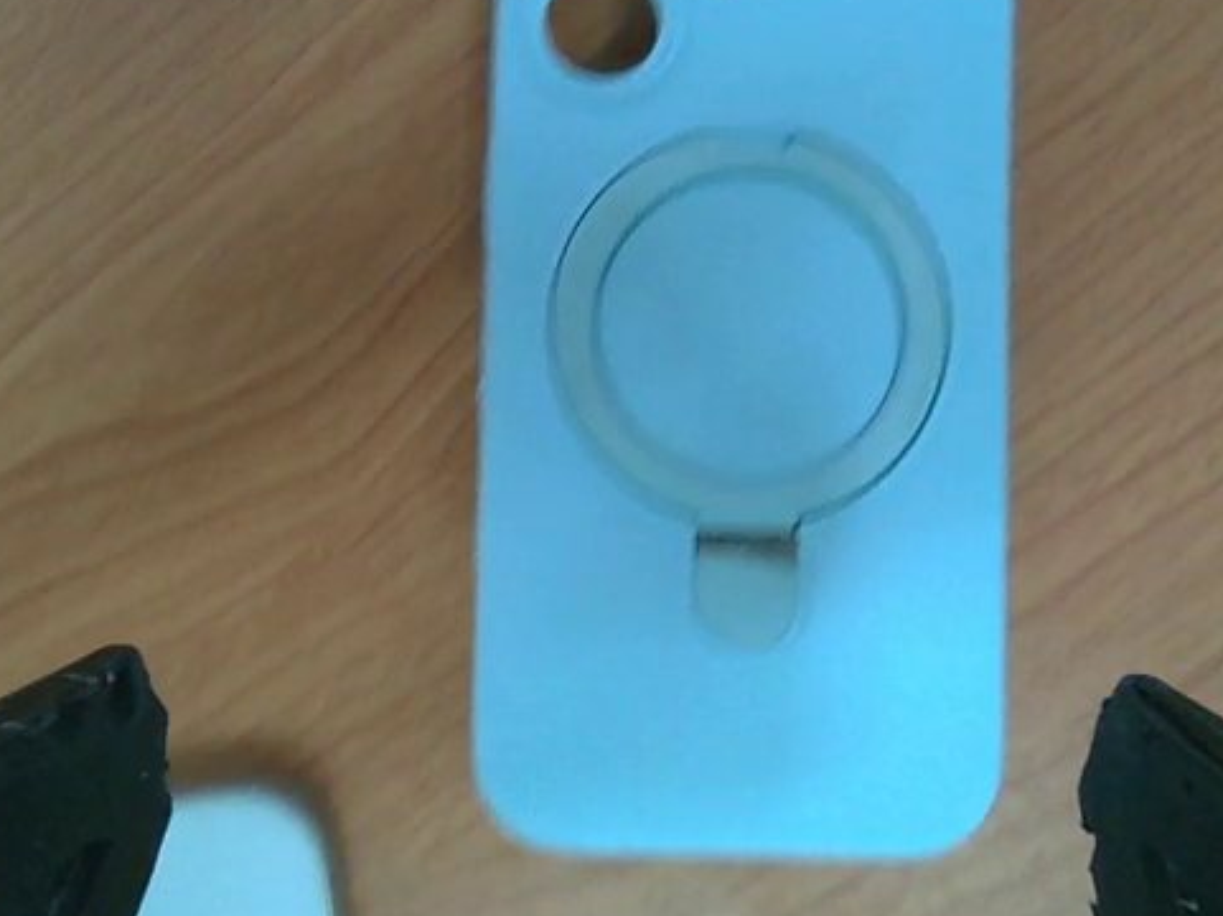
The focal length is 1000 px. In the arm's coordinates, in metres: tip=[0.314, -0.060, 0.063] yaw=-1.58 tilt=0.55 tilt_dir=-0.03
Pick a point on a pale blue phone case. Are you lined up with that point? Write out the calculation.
Pale blue phone case: pixel (741, 347)
Going straight down, the gripper lands at: (628, 615)
Gap right in the picture ≈ 0.016 m
Gap up in the picture ≈ 0.037 m
Picture right, in the arm's axes = (cos(yaw), sin(yaw)) = (cos(-1.58), sin(-1.58)) = (-0.009, -1.000)
Picture up, in the arm's axes = (-sin(yaw), cos(yaw)) = (1.000, -0.009)
Move = gap right · picture right + gap up · picture up = 0.016 · (-0.009, -1.000) + 0.037 · (1.000, -0.009) = (0.037, -0.016) m
Goal = tip + move = (0.314, -0.060) + (0.037, -0.016) = (0.351, -0.076) m
Length of the move = √(0.037² + (-0.016)²) = 0.040 m
Lined up (within 0.02 m)? 0.040 ≥ 0.02, so no
